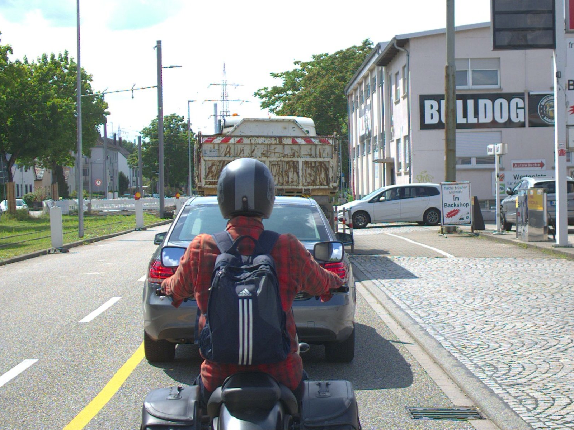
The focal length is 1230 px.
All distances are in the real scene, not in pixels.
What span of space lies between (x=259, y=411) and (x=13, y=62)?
56022 millimetres

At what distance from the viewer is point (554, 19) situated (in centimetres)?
2542

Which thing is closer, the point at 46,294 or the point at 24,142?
the point at 46,294

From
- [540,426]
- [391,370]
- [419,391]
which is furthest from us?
[391,370]

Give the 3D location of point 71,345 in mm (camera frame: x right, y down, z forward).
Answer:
(-2122, 1280, 12143)

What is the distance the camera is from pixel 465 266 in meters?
22.5

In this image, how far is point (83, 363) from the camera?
35.8 ft

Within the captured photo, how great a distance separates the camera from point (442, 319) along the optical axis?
1414cm

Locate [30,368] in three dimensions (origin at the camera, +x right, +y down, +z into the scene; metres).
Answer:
(-2.21, 1.32, 10.62)

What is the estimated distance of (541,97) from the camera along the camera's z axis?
4935cm

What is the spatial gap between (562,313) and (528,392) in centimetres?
544

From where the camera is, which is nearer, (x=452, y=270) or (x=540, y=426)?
(x=540, y=426)

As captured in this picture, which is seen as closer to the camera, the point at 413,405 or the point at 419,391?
the point at 413,405

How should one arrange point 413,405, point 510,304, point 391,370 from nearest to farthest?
1. point 413,405
2. point 391,370
3. point 510,304

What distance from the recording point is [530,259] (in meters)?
23.6

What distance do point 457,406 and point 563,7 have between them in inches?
709

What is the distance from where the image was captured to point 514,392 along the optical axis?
29.8ft

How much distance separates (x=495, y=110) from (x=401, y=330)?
122 ft

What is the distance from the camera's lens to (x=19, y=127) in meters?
73.5

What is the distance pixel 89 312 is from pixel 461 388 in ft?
21.8

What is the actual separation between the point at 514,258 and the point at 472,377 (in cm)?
1396

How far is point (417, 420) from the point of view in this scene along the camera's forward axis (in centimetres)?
834

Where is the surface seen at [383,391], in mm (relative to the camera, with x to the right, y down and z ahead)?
(738, 1341, 9383)
